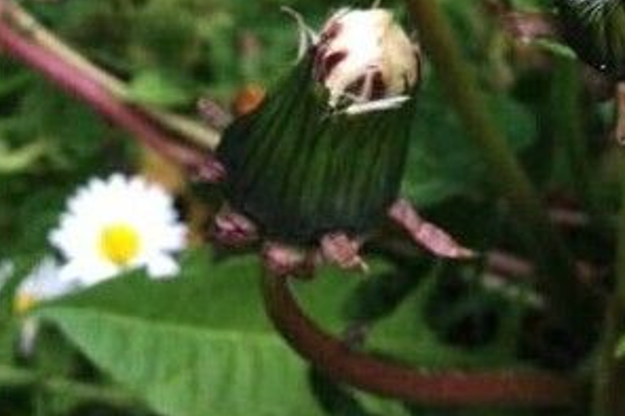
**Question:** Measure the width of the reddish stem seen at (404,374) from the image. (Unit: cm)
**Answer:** 0.3 centimeters

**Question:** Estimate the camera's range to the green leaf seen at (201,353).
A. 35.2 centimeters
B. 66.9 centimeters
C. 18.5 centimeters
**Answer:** A

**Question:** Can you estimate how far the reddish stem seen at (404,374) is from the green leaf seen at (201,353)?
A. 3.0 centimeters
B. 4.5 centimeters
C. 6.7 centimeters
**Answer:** A

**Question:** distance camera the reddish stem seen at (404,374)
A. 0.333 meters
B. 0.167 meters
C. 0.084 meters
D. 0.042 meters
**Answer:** A

